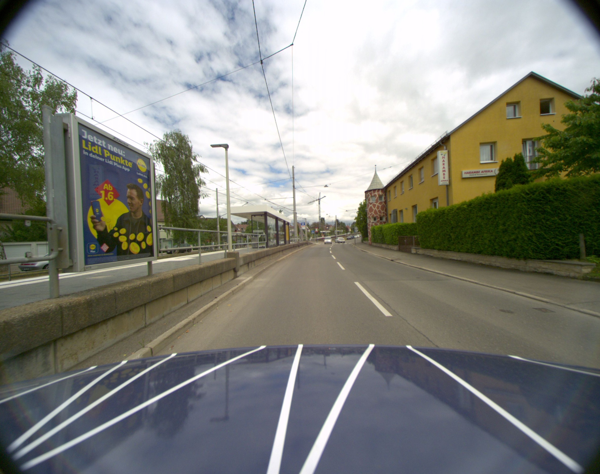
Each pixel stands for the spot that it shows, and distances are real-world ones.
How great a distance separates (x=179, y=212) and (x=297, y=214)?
13982mm

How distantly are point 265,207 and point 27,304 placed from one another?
414 inches

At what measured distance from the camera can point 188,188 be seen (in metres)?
24.3

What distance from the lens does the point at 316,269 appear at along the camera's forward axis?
10.8m

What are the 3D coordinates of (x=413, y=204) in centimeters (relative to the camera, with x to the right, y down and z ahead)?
(1166, -363, 2197)

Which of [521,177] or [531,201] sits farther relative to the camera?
[521,177]

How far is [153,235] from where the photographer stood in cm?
385

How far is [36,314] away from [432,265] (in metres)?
12.9

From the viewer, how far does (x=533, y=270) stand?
706 centimetres

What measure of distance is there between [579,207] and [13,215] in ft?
179

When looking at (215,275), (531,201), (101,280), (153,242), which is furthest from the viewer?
(531,201)

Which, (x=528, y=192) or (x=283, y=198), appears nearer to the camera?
(x=528, y=192)

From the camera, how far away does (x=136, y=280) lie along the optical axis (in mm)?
4285

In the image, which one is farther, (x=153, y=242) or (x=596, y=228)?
(x=596, y=228)

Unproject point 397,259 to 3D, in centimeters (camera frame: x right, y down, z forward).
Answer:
(638, 135, 1401)

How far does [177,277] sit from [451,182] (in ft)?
58.6

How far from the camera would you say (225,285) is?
666 centimetres

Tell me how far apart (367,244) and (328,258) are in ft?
66.1

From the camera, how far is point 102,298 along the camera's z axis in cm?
300

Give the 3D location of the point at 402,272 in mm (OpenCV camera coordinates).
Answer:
(4713, 1554, 9788)

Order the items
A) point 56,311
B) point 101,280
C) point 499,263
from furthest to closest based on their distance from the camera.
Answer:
1. point 499,263
2. point 101,280
3. point 56,311

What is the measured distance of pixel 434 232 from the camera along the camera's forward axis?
12.5 m

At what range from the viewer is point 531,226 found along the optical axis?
6.90 metres
